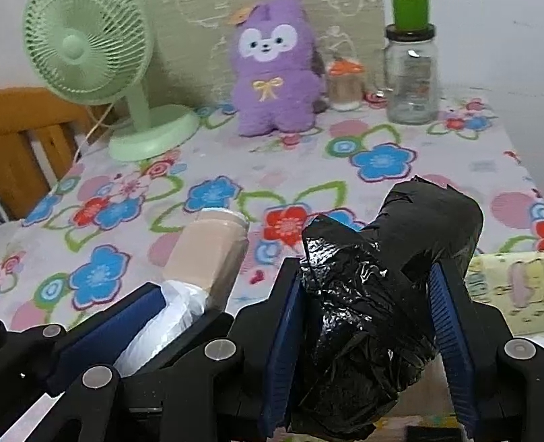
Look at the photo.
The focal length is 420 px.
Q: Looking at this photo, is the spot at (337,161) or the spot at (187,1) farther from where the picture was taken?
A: The spot at (187,1).
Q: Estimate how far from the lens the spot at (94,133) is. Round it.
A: 79 centimeters.
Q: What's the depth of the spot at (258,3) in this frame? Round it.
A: 63 centimeters.
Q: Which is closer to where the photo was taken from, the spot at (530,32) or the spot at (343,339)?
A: The spot at (343,339).
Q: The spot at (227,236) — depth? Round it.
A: 15 centimeters.
